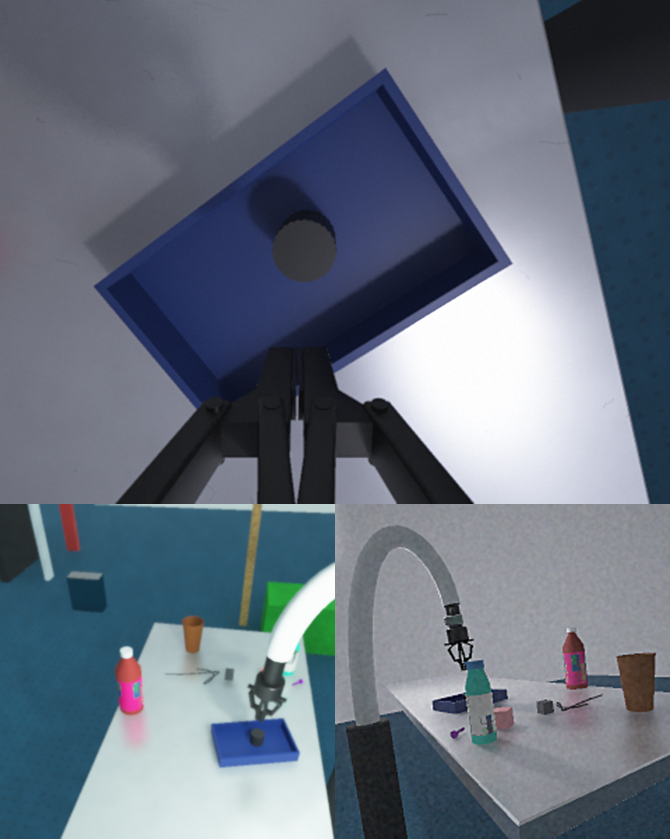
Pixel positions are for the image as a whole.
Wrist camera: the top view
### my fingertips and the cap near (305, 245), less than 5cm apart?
No.

